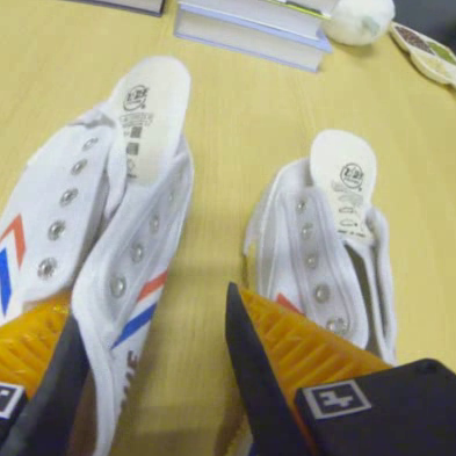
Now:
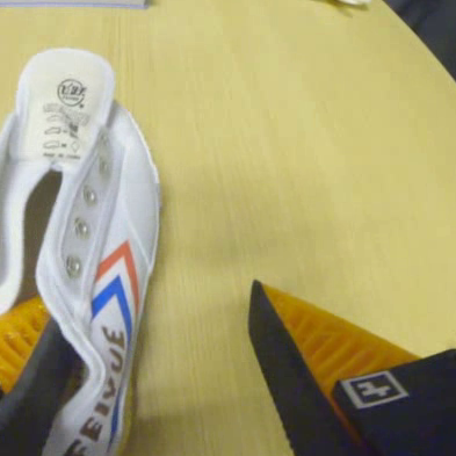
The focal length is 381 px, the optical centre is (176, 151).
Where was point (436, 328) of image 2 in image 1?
out of view
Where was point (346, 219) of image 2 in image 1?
out of view
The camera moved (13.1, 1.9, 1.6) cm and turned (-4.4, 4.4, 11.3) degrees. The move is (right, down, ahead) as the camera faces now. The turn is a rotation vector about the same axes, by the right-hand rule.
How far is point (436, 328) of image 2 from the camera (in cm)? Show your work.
In image 1: out of view, so can't triangulate
Estimated depth ≈ 20.0 cm
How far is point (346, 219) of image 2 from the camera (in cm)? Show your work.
In image 1: out of view, so can't triangulate
Estimated depth ≈ 25.0 cm
